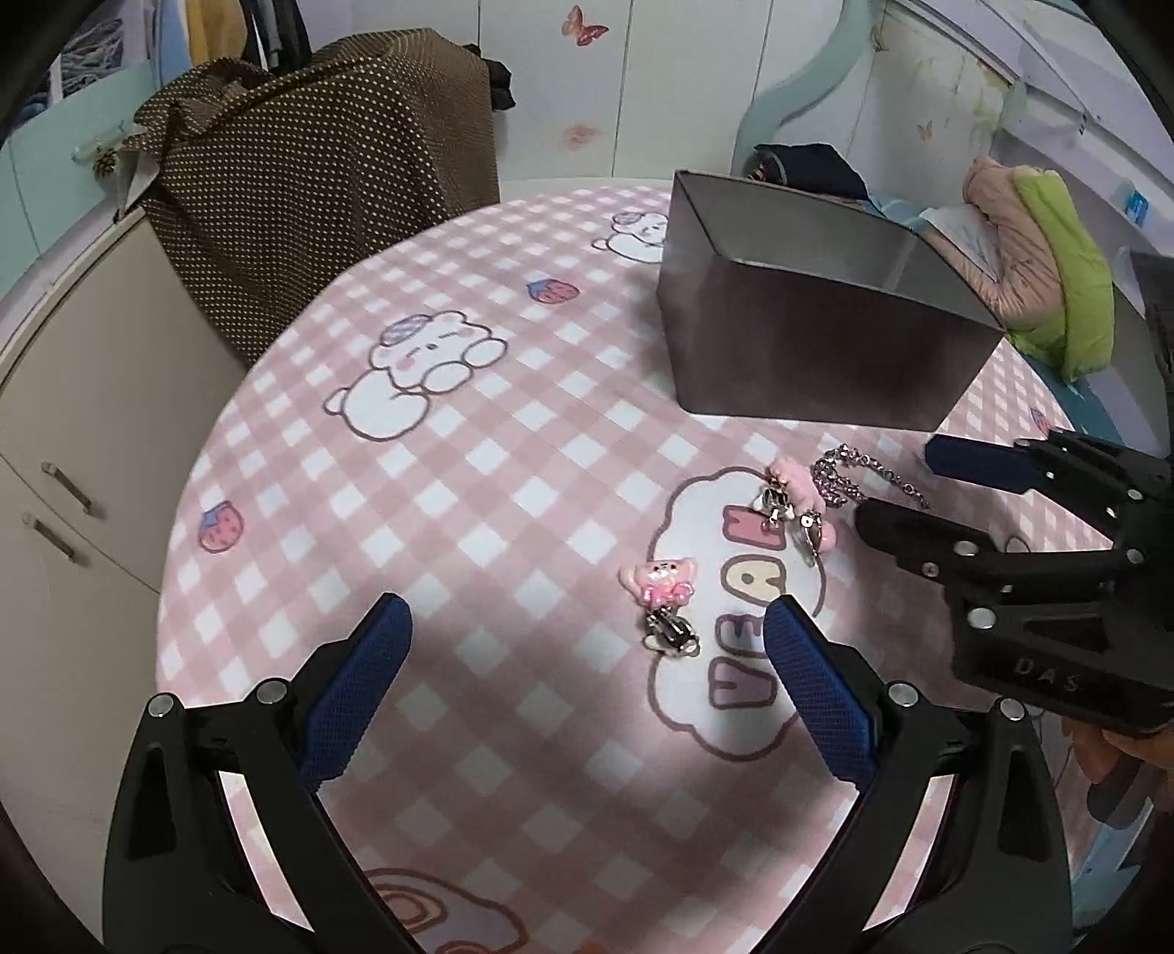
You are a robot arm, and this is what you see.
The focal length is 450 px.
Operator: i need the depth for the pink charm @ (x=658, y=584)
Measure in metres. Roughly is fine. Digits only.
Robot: 0.13
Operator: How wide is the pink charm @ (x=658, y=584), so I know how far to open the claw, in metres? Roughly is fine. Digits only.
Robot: 0.02
